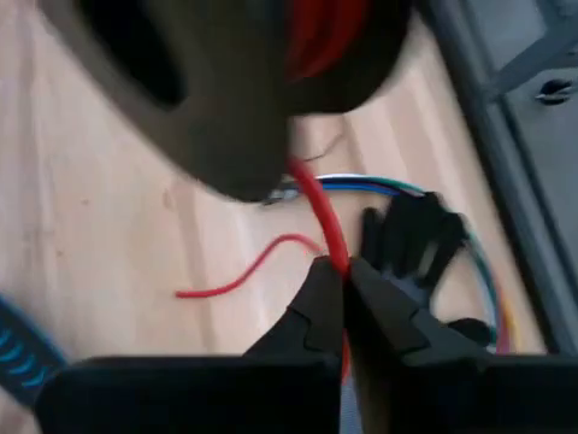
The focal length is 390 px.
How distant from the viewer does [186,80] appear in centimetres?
6.4

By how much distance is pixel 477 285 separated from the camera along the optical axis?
36.7cm

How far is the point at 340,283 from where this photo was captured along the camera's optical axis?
8.7 cm

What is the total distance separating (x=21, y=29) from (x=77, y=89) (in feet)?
0.214

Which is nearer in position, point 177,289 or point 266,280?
point 177,289

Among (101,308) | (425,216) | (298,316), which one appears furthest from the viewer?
(425,216)

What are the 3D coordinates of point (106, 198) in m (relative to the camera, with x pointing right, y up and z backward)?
(-0.138, 0.014, -0.298)

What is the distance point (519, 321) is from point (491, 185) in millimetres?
140

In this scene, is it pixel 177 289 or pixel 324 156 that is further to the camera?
pixel 324 156

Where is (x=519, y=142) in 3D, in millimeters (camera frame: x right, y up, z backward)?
(983, 315, -1617)

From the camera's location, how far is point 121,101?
0.277 feet

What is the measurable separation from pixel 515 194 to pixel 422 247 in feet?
0.468

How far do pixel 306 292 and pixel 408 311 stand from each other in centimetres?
2.1

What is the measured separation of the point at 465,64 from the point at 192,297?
385 mm

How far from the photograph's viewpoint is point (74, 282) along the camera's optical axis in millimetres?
277

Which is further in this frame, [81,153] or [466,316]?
[466,316]

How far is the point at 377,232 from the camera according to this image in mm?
340

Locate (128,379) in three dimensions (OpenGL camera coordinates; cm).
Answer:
(-1.4, -1.4, -3.4)

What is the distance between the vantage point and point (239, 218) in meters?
0.324

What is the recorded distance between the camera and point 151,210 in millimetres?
305

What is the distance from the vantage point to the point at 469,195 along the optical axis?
15.68 inches

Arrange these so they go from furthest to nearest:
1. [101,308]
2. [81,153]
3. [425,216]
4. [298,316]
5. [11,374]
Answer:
1. [425,216]
2. [81,153]
3. [101,308]
4. [11,374]
5. [298,316]

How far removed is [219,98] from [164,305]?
0.840ft
